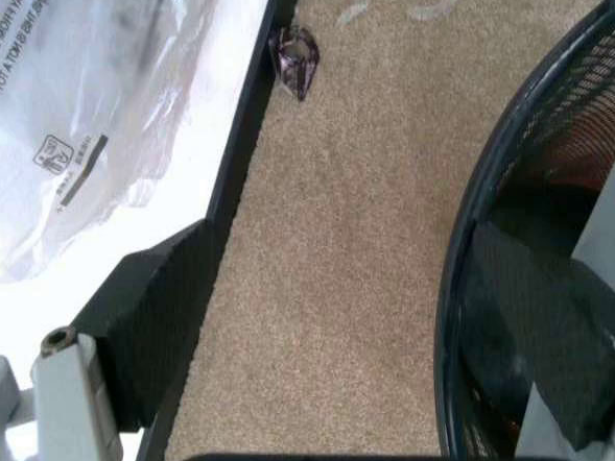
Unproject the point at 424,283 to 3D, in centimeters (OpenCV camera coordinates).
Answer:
(13.1, 4.4, 37.7)

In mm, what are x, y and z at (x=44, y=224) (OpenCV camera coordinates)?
(-143, -2, 188)

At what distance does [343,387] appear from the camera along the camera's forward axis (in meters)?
0.397

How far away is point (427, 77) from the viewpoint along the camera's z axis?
1.271 ft

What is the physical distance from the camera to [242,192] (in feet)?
1.476

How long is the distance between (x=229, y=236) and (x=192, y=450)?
217 millimetres

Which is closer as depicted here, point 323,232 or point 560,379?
point 560,379

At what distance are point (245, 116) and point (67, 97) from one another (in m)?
0.247

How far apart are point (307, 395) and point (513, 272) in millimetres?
342

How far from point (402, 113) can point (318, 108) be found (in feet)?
0.335

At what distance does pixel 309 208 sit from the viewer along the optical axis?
424 millimetres

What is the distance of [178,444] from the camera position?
45.6cm

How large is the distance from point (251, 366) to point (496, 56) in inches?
15.50

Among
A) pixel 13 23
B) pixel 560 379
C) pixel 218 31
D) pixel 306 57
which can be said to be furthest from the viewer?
pixel 306 57

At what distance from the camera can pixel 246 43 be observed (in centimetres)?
38.5

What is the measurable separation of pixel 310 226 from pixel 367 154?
9.4 cm

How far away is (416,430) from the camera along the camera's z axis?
1.211ft

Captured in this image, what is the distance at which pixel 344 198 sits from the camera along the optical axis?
411 mm

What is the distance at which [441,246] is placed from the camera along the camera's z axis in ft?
1.226

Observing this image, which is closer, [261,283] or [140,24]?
[140,24]

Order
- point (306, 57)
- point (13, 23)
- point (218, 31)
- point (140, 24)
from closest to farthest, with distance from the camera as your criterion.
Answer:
point (13, 23) < point (140, 24) < point (218, 31) < point (306, 57)

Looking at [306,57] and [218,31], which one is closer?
[218,31]

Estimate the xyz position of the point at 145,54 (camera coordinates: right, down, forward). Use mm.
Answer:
(-93, -76, 198)
